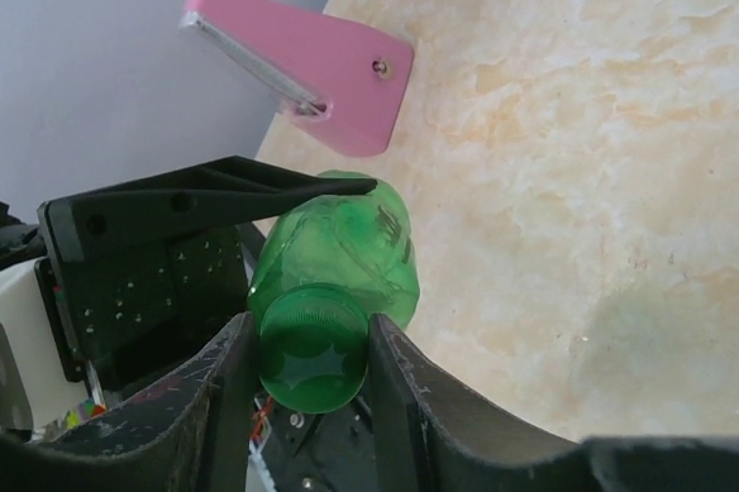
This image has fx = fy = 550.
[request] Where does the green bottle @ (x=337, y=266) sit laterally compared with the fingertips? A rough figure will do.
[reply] 7 mm to the right or so.
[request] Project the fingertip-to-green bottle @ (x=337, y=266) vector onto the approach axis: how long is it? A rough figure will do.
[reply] It's 25 mm.
